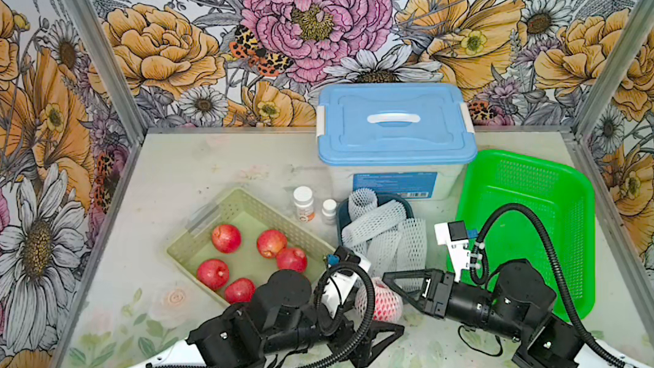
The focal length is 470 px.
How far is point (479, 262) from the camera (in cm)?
69.5
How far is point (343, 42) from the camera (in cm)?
108.4
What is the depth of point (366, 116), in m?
1.025
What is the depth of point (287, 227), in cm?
97.6
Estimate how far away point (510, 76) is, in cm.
116.2
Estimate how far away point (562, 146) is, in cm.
121.0
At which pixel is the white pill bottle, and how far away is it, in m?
(303, 195), 1.017 m
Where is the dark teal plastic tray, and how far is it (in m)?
(343, 214), 1.003 m
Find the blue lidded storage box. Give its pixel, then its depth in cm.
(412, 140), 97.6 cm
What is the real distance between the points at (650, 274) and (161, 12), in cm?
121.2
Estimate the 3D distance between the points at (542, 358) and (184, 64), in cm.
96.7
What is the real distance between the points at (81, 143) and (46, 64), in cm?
18.9
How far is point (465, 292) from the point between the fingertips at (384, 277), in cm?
12.3
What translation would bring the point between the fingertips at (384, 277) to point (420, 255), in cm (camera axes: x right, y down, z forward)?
8.6, -0.2, 17.7
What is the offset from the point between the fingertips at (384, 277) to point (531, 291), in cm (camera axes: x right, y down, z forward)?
17.0, -1.3, -13.4
